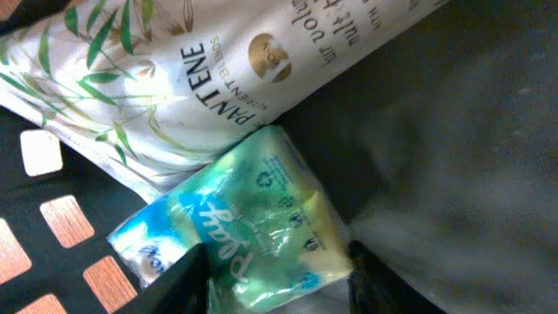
How far into the scene is the spot at 404,54, counting from the camera, in inches? Round it. Return JSON. Answer: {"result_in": 4}
What's the range from the camera to the spot at 285,208, in inches? Round it. Return JSON. Answer: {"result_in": 3}
Guess how far the spot at 444,22 is from the lens. Report lengths in inches. Round it. Return JSON. Answer: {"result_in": 3}
